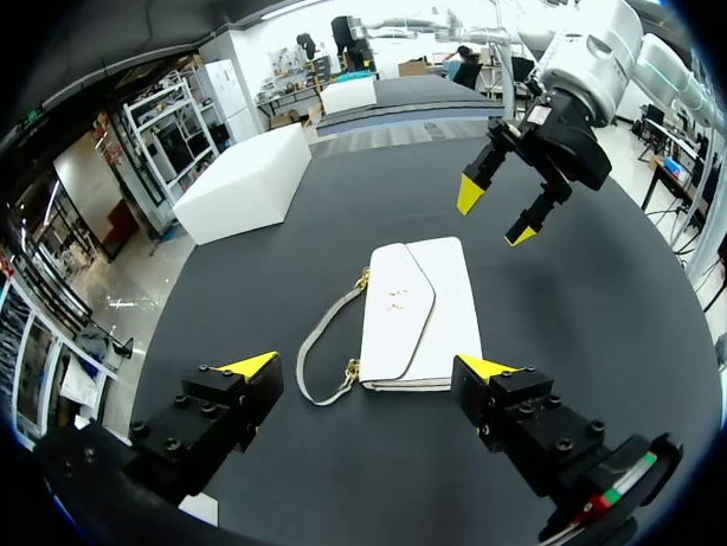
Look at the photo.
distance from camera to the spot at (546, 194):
9.1 inches
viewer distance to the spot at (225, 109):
128.7 inches
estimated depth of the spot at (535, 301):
12.3 inches
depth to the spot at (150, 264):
98.7 inches
